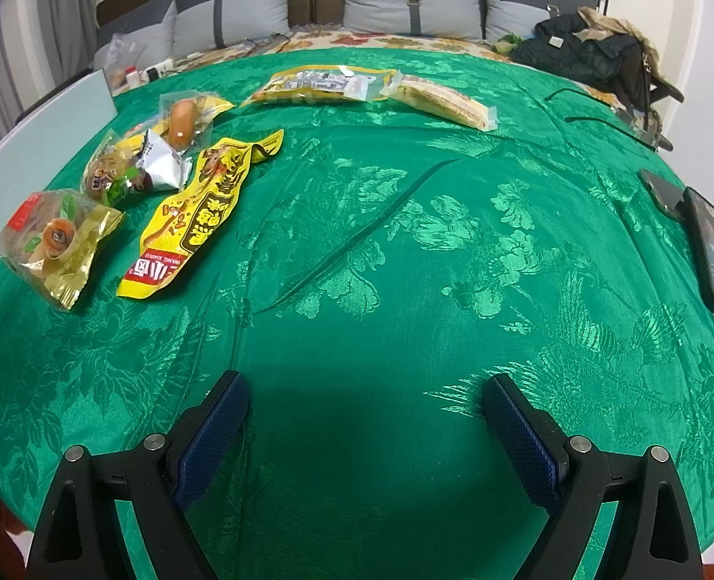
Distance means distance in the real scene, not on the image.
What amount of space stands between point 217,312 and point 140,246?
0.075 metres

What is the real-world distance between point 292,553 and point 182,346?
0.096m

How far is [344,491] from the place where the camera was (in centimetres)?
9.2

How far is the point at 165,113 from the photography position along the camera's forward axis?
23.1 cm

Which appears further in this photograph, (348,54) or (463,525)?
(348,54)

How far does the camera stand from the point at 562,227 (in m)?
0.164

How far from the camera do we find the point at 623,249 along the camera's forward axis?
153mm

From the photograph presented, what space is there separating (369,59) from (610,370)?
48.7 centimetres

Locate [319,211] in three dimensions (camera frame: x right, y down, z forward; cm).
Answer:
(-2.1, -4.4, 17.2)

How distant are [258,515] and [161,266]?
12.4cm

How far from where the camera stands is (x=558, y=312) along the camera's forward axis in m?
0.130

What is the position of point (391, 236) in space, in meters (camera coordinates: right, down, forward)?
(0.018, -0.027, 0.159)

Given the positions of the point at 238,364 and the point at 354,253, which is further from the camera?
the point at 354,253

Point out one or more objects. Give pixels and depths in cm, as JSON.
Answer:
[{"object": "green cloth", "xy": [417, 267], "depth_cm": 14.7}]

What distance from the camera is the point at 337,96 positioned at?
25.1 cm

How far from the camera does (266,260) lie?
152mm

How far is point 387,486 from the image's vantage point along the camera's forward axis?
0.306 ft

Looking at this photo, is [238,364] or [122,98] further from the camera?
[122,98]
